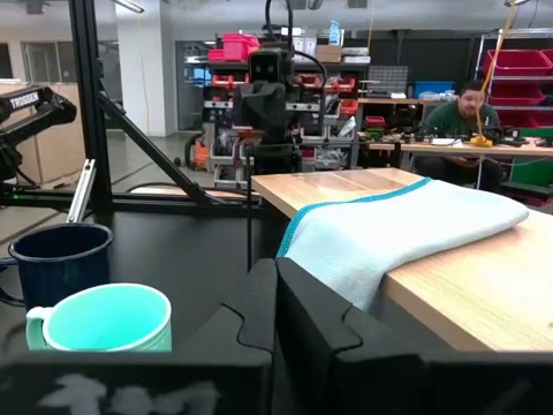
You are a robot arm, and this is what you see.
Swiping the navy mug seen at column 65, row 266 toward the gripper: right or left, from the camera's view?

Right

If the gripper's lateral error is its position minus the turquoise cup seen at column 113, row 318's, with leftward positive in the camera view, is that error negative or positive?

Negative

